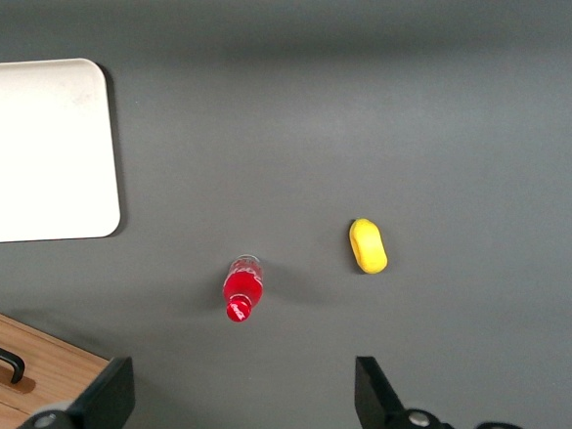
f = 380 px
How far does the red bottle sit from the gripper fingertips? Tell me briefly.
0.298 m, roughly.
